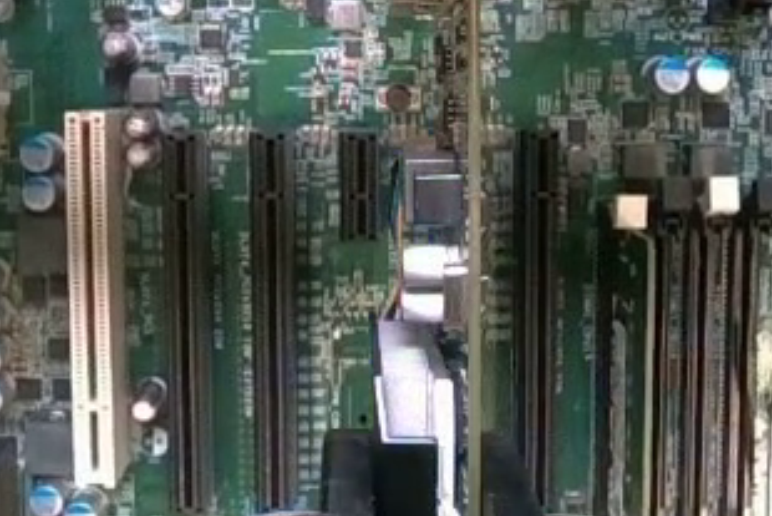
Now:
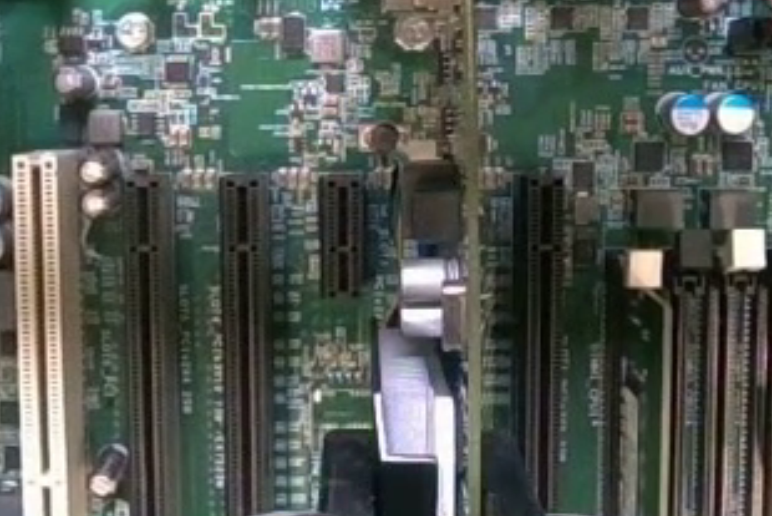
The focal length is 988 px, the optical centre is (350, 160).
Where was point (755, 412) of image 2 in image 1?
[732, 346]
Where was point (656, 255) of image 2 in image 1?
[641, 199]
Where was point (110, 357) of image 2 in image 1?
[149, 298]
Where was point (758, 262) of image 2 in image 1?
[733, 207]
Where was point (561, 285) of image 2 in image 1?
[556, 230]
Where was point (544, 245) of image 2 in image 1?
[541, 192]
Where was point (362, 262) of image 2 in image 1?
[378, 209]
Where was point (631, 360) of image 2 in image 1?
[620, 294]
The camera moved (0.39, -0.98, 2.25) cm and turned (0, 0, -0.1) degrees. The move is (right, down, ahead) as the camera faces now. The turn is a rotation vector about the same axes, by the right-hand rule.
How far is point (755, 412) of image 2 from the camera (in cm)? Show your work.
Match in image 1: (732, 346)
Lens distortion: small
With the camera's turn undone = (732, 346) rotated by (0, 0, 0.1) degrees = (732, 347)
Shift in y = 347 - 412 = -65 px
Pixels from centre = 347 - 160 = 187 px
Depth = (focal length * move down - pixels from centre * move ahead) / shift = (988 * (-0.98) - 187 * 2.25) / (-65) = (-968.24 - 420.75) / (-65) = -1388.99 / (-65) = 21.4 cm
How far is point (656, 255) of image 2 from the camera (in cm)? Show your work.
Match in image 1: (641, 199)
Lens distortion: small
With the camera's turn undone = (641, 199) rotated by (0, 0, 0.1) degrees = (641, 200)
Shift in y = 200 - 255 = -55 px
Pixels from centre = 200 - 160 = 40 px
Depth = (focal length * move down - pixels from centre * move ahead) / shift = (988 * (-0.98) - 40 * 2.25) / (-55) = (-968.24 - 90) / (-55) = -1058.24 / (-55) = 19.2 cm
